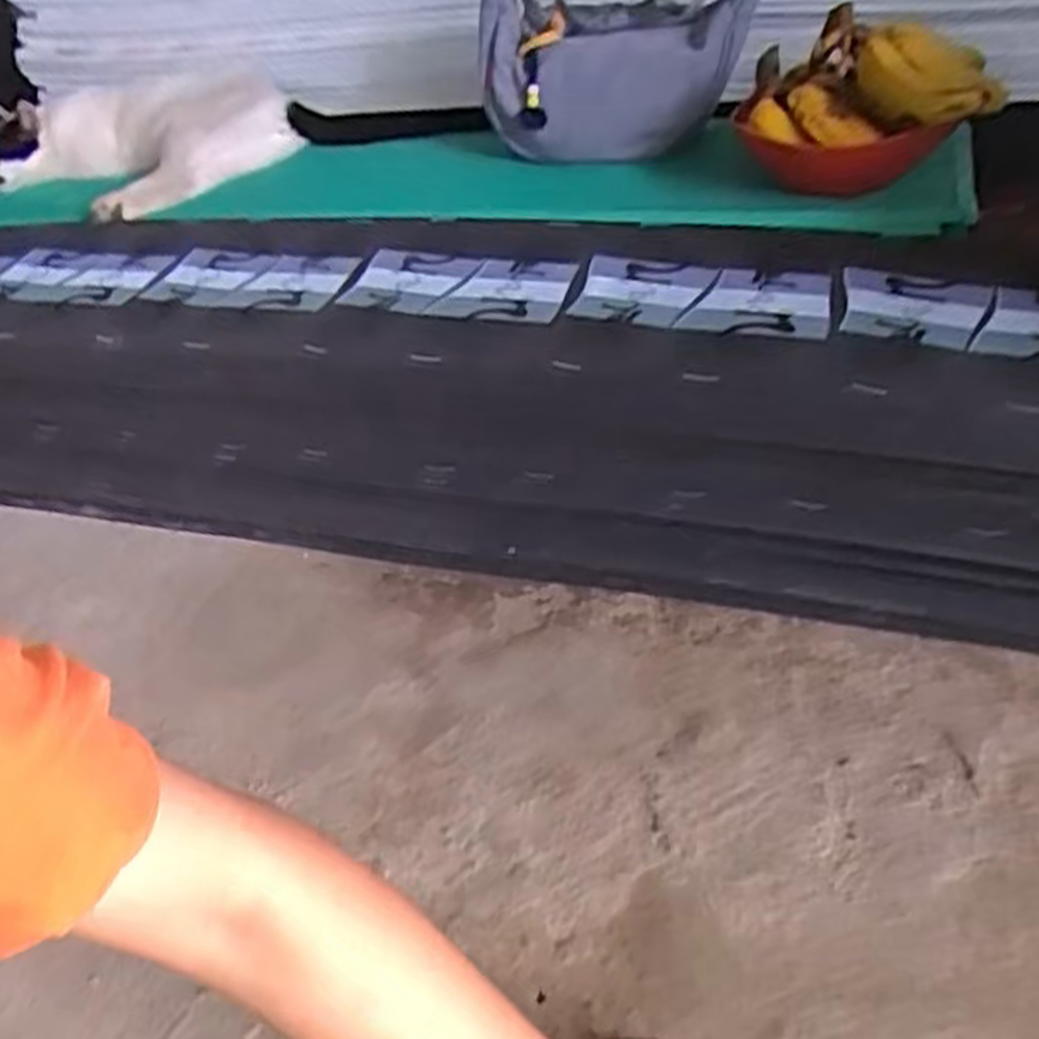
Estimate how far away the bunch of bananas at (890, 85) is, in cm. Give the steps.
Edge pixels: (742, 115), (981, 55)
True span ~ 21.7 cm
Apparent span = sqrt((981 - 742)**2 + (115 - 55)**2) = 246 px
Focal length ~ 970 px
Depth = focal length * true span / apparent span = 970 * 21.7 / 246 = 85.6 cm
